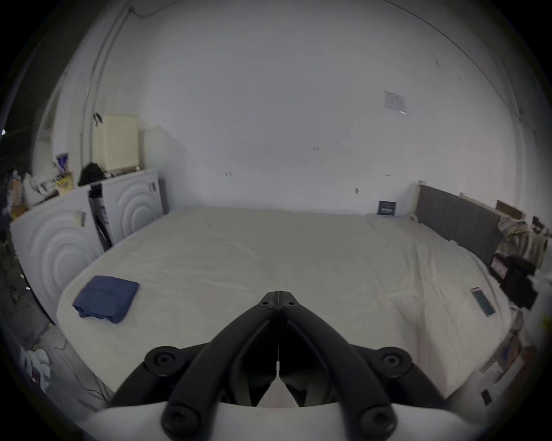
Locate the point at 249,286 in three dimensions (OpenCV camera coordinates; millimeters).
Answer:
(-78, 195, 456)

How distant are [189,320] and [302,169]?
43.09 inches

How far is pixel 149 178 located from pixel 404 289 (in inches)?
63.14

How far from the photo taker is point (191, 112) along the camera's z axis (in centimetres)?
101.4

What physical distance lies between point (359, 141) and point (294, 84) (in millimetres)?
634

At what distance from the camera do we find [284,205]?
4.039ft

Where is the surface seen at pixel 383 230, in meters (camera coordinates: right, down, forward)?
(0.647, 0.058, 0.856)

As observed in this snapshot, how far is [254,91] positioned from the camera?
0.95 m

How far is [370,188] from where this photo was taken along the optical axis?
1133 millimetres

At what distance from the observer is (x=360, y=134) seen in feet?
3.29

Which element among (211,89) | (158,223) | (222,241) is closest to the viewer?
(222,241)

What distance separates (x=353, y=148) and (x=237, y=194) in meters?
0.95

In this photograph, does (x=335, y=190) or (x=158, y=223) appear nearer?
(x=158, y=223)

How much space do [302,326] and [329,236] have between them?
0.75 metres

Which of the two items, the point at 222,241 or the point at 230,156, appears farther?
the point at 230,156

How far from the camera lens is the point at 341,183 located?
1.14 m

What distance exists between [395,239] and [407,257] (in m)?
0.20

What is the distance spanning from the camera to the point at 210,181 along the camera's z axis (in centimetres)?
120.9

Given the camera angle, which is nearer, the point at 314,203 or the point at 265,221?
the point at 265,221

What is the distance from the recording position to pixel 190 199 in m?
1.27

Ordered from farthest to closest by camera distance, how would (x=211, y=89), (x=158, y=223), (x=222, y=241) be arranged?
(x=211, y=89)
(x=158, y=223)
(x=222, y=241)

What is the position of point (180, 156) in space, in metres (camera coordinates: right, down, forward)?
(-0.799, -0.537, 1.150)

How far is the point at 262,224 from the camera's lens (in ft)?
2.98
